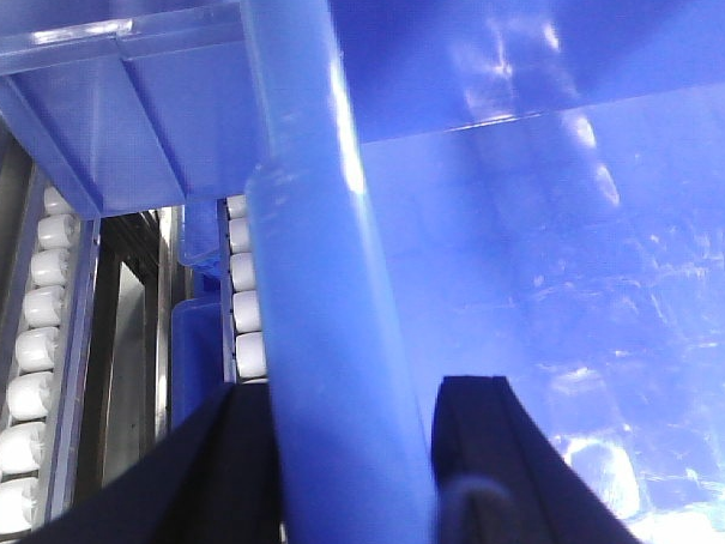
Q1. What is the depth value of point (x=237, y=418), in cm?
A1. 10.1 cm

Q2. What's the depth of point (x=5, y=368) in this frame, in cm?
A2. 43.1 cm

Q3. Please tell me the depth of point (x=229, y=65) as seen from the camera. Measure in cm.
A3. 37.2 cm

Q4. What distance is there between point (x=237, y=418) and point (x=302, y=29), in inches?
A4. 3.1 in

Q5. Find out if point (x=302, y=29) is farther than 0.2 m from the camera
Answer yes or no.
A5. no

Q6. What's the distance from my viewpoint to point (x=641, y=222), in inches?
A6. 11.7 in

